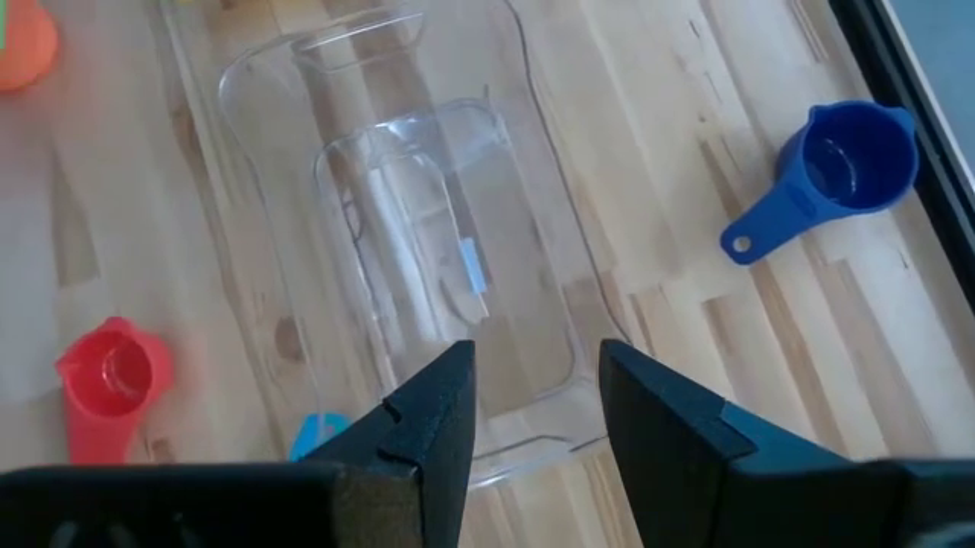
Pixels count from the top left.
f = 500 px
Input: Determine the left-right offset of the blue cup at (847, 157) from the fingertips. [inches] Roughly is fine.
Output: 10 in right.
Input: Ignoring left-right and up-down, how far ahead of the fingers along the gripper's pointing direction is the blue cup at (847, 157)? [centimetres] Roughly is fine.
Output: 27 cm.
